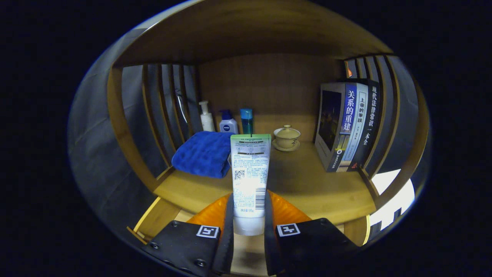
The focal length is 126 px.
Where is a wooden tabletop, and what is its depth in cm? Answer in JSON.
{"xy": [308, 184], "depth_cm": 29.3}
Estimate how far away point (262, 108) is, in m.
0.451
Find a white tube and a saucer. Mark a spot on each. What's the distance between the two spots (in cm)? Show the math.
White tube: at (249, 180), depth ≈ 12.2 cm
Saucer: at (292, 149), depth ≈ 43.2 cm
Offset across the image ≈ 15.5 cm
Depth offset = 43.2 - 12.2 = 31.0 cm
Total distance = √(offset across the image² + depth offset²) = √(15.5² + 31.0²) = 34.7 cm
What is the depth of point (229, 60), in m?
0.371
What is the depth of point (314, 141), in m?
0.466
